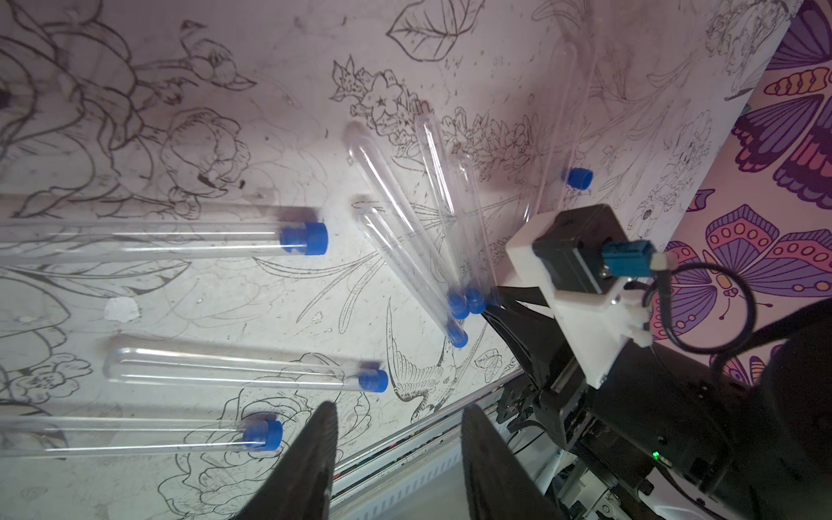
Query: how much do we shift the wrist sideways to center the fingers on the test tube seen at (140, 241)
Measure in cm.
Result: left: 10.4
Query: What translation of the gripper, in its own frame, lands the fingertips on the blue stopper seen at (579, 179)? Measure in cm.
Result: right: 14.6, up: 3.1, forward: 17.8
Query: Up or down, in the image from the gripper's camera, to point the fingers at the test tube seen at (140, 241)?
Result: up
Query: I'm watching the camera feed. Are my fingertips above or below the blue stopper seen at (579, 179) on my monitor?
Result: Below
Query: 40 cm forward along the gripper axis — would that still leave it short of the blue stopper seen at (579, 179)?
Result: No
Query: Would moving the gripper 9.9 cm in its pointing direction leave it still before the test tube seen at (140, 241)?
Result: No
